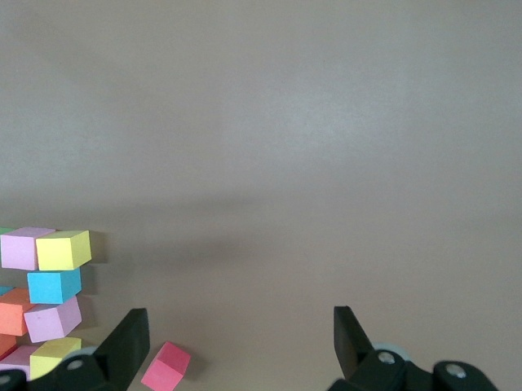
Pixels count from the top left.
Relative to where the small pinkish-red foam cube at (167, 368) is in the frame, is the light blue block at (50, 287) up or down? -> Up
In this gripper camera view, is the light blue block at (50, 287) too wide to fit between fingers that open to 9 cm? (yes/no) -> No
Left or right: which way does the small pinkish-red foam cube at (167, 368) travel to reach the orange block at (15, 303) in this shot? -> Left
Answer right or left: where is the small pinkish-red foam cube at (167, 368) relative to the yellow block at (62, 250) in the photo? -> Right
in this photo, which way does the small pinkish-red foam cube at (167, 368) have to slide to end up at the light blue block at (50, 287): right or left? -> Left
